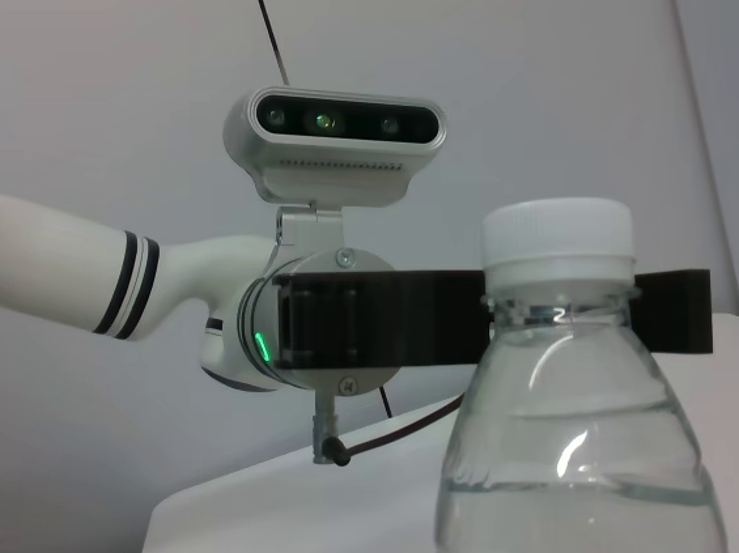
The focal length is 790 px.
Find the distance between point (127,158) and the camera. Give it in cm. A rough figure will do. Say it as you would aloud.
seventy-one centimetres
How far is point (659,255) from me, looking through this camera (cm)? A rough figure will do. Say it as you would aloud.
eighty-two centimetres
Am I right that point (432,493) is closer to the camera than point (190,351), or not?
yes
